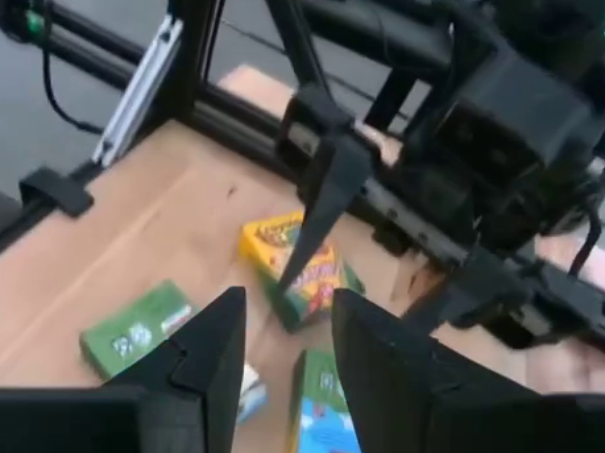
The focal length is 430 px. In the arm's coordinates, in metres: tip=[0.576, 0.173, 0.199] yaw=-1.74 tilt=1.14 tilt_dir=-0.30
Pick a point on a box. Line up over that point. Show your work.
Box: at (302, 304)
Going straight down, the gripper lands: below the picture
Offset right in the picture ≈ 0.074 m
Offset up in the picture ≈ 0.125 m
Picture right, in the arm's axes = (cos(yaw), sin(yaw)) = (cos(-1.74), sin(-1.74)) = (-0.168, -0.986)
Picture up, in the arm's axes = (-sin(yaw), cos(yaw)) = (0.986, -0.168)
Move = offset right · picture right + offset up · picture up = 0.074 · (-0.168, -0.986) + 0.125 · (0.986, -0.168) = (0.111, -0.094) m
Goal = tip + move = (0.576, 0.173) + (0.111, -0.094) = (0.687, 0.079) m
Length of the move = √(0.111² + (-0.094)²) = 0.145 m
Lined up before the move (within 0.02 m)? 0.145 ≥ 0.02, so no
